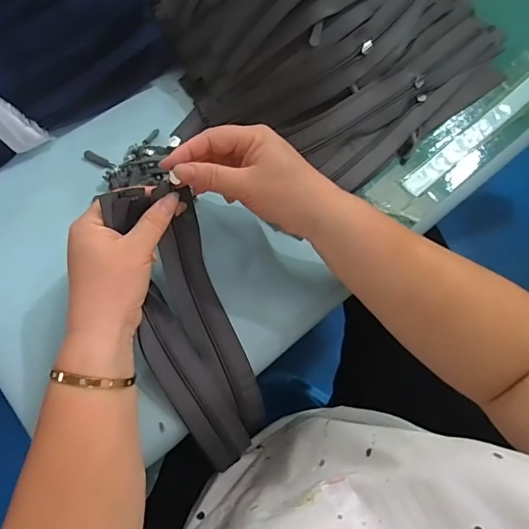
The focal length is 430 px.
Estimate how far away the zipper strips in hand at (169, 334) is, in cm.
36.4
